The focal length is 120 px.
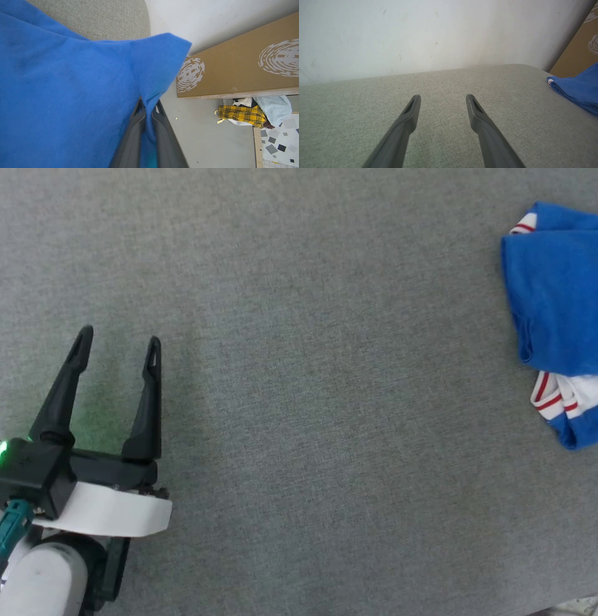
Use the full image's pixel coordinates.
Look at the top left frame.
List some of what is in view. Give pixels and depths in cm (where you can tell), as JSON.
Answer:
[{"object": "yellow plaid cloth", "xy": [241, 115], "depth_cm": 95.4}, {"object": "pale blue towel", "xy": [273, 108]}, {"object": "long brown cardboard box", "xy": [233, 69], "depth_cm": 47.7}, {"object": "shirt", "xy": [70, 93]}, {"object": "floor", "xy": [210, 140], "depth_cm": 89.1}]

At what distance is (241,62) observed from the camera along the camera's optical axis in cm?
45.5

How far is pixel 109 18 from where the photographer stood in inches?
7.54

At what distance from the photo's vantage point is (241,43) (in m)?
0.455

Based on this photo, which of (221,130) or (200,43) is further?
(221,130)

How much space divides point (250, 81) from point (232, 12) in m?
0.272

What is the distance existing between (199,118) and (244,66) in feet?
1.661

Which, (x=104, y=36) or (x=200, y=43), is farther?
(x=200, y=43)

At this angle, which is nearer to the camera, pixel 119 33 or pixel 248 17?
pixel 119 33

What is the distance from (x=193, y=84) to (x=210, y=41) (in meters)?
0.235

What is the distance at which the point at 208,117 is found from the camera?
0.925 m

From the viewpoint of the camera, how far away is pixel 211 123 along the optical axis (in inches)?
36.94

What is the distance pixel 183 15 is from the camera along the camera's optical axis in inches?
17.30

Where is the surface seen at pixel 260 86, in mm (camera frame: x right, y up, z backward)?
(398, 24, -399)

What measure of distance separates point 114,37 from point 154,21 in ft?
1.139

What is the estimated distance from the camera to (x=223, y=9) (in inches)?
16.16

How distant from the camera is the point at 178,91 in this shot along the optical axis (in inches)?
29.76

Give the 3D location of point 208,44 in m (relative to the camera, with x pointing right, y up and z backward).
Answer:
(0.319, 0.261, -0.612)
